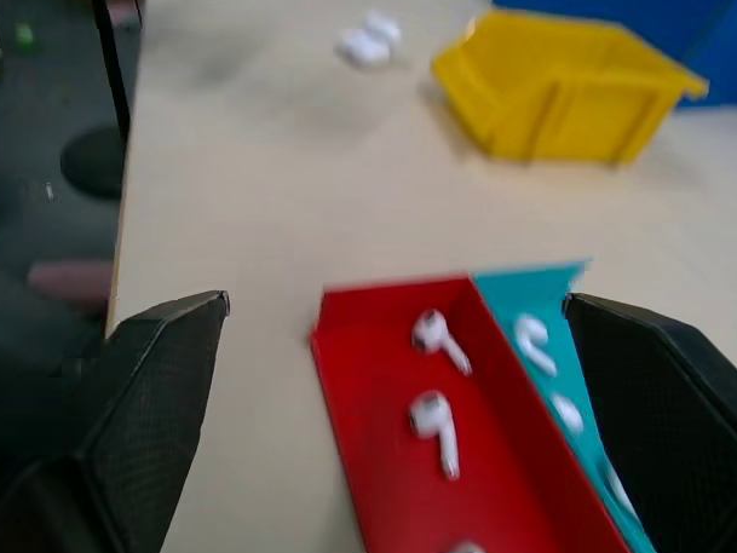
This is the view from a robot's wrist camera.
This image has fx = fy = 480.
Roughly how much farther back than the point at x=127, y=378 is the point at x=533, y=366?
18.1 cm
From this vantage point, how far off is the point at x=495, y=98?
37.5 cm
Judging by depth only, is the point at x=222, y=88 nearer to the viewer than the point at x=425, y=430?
No
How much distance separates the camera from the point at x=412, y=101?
44.4 cm
